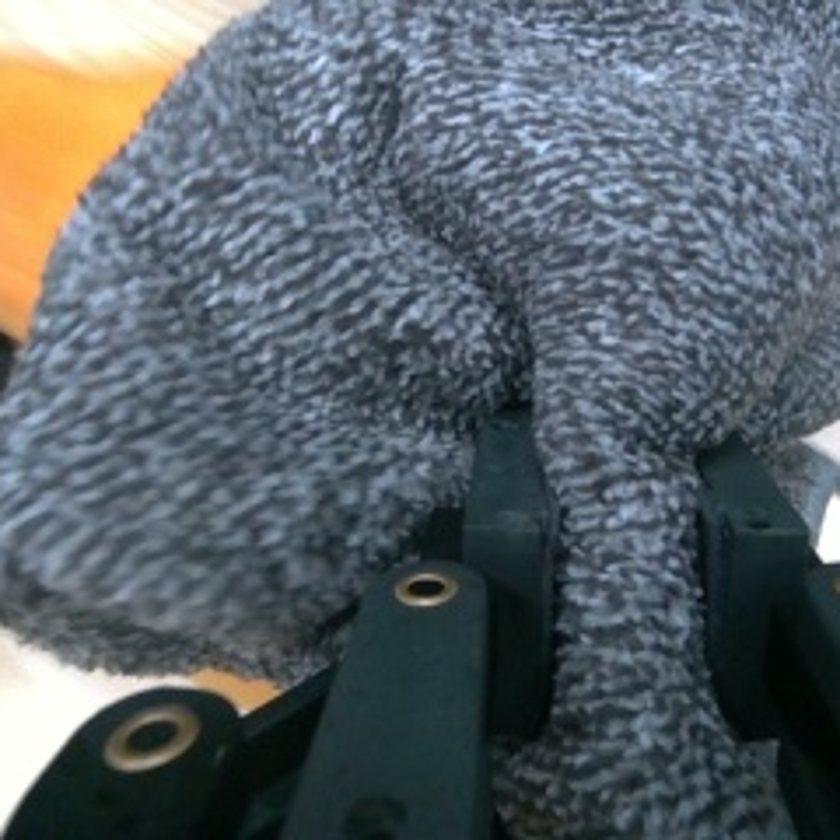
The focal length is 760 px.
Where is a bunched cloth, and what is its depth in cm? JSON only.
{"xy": [460, 264], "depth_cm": 9.3}
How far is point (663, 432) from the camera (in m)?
0.085
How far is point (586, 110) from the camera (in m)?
0.091
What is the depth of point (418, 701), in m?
0.056
